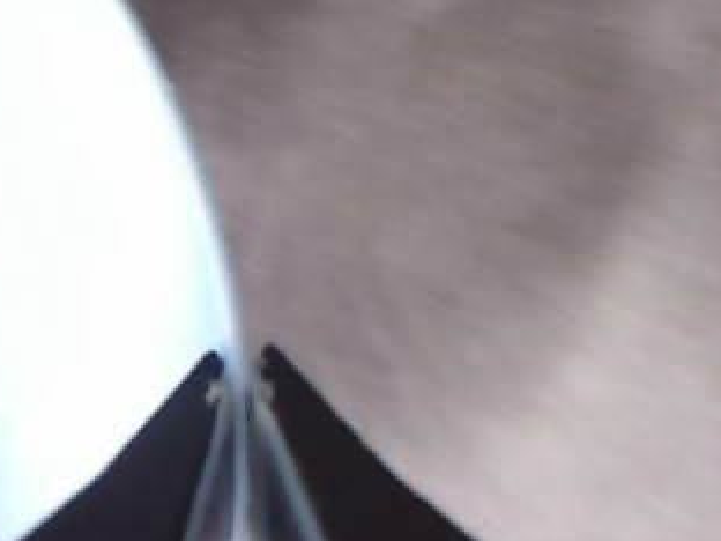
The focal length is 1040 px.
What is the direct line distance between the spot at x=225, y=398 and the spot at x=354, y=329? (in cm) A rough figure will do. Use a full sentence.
The vector from the spot at x=225, y=398 to the spot at x=354, y=329 has a length of 13 cm.
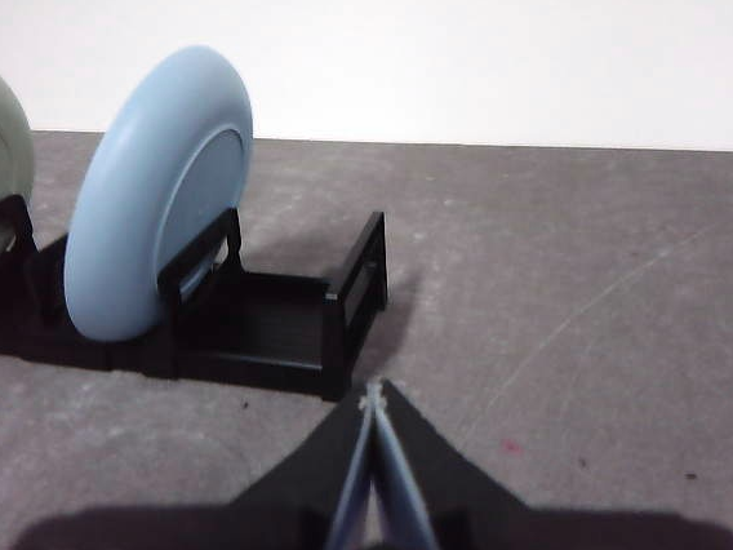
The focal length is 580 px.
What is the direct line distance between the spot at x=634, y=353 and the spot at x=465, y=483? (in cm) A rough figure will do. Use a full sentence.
The vector from the spot at x=634, y=353 to the spot at x=465, y=483 has a length of 34 cm.
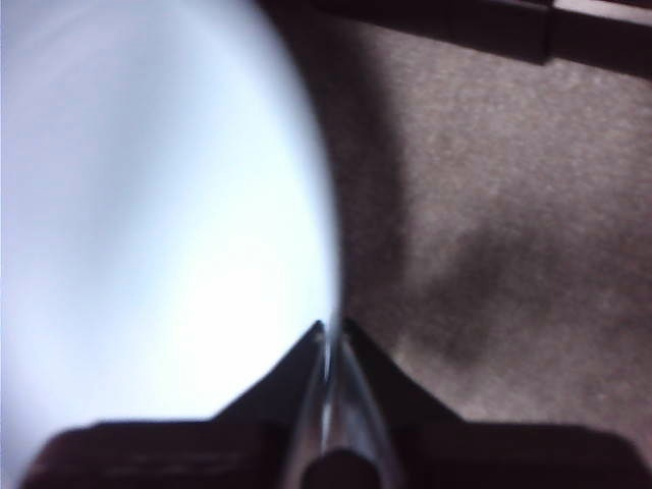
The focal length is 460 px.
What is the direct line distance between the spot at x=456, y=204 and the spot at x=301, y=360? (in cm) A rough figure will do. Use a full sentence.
The vector from the spot at x=456, y=204 to the spot at x=301, y=360 has a length of 6 cm.
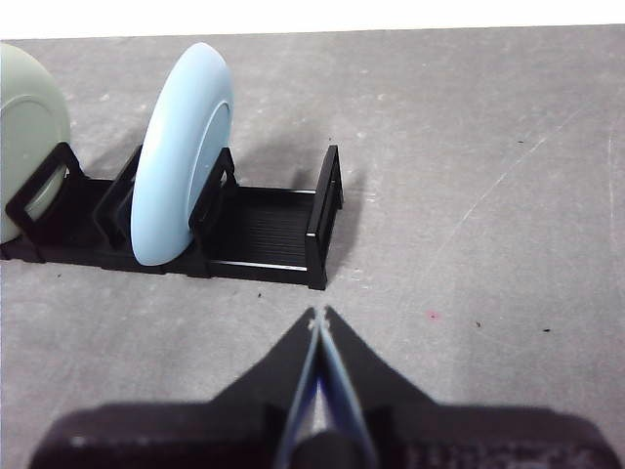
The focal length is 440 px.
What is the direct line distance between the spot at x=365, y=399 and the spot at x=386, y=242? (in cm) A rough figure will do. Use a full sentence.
The vector from the spot at x=365, y=399 to the spot at x=386, y=242 has a length of 37 cm.
